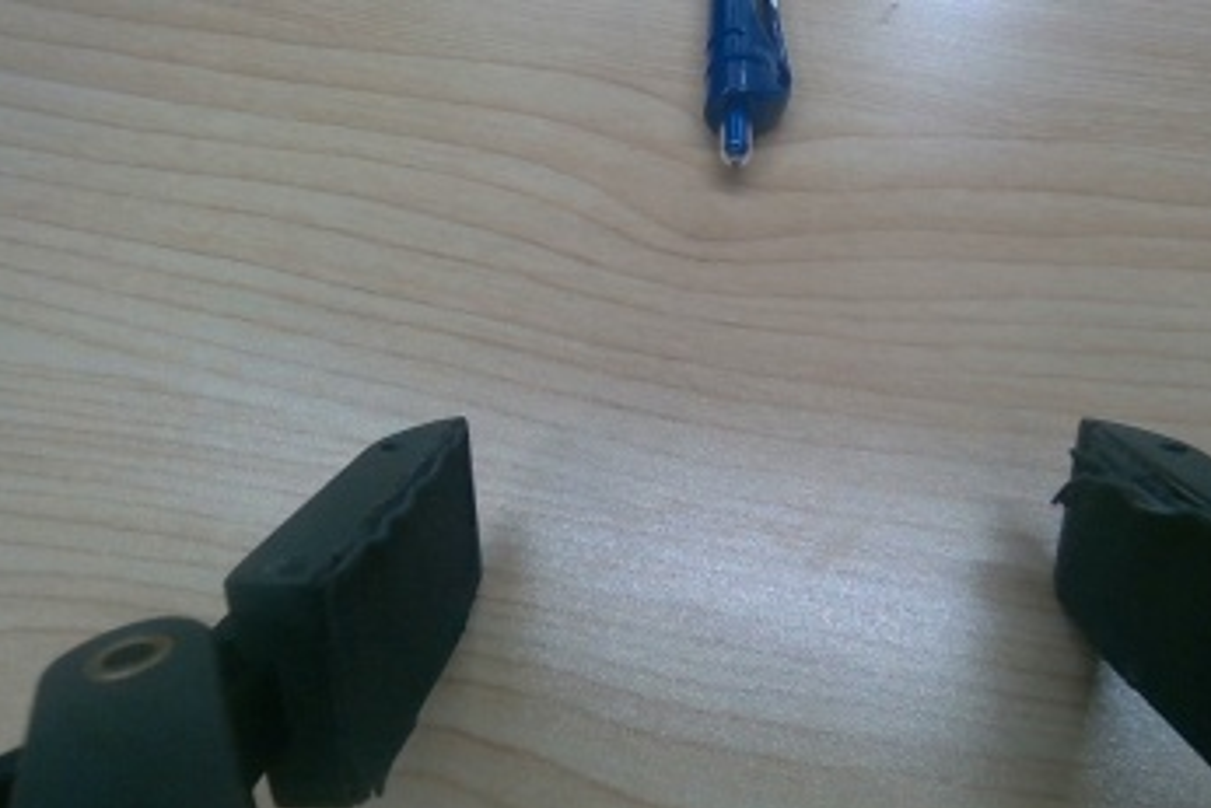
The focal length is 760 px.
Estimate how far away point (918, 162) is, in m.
0.141
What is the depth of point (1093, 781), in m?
0.093
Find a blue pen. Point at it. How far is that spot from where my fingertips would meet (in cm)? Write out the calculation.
Where the fingertips would meet: at (762, 463), depth ≈ 11.2 cm
Blue pen: at (747, 40), depth ≈ 14.5 cm
Ahead = object depth − fingertip depth = 14.5 − 11.2 = 3.3 cm
Right of the fingertips ≈ 0.0 cm
Down from the fingertips ≈ -7.9 cm
Distance = √(ahead² + right² + down²) = √(3.3² + 0.0² + (-7.9)²) = 8.6 cm
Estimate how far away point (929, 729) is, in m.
0.095
